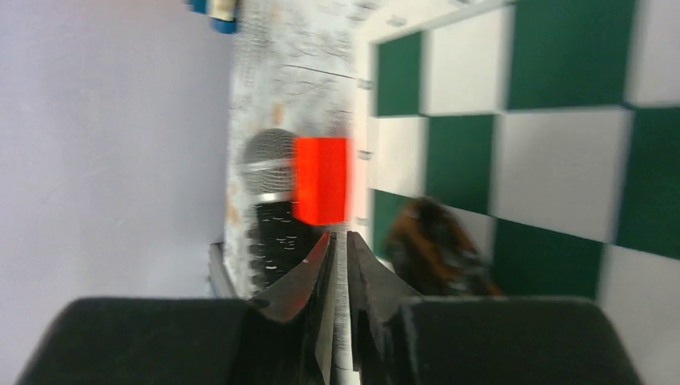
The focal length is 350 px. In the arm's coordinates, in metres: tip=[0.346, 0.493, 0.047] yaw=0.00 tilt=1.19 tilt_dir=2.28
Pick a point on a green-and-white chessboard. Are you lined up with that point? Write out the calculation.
Green-and-white chessboard: at (518, 106)
Spot straight below the gripper: (405, 230)
Error right in the image ≈ 0.056 m
Error up in the image ≈ 0.051 m
Image right, in the arm's axes = (cos(yaw), sin(yaw)) = (cos(0.00), sin(0.00)) = (1.000, 0.000)
Image up, in the arm's axes = (-sin(yaw), cos(yaw)) = (0.000, 1.000)
Move = error right × image right + error up × image up = 0.056 × (1.000, 0.000) + 0.051 × (0.000, 1.000) = (0.056, 0.051) m
Goal = tip + move = (0.346, 0.493) + (0.056, 0.051) = (0.402, 0.544) m
Distance to move = √(0.056² + 0.051²) = 0.076 m
Lined up (within 0.02 m)? 0.076 ≥ 0.02, so no
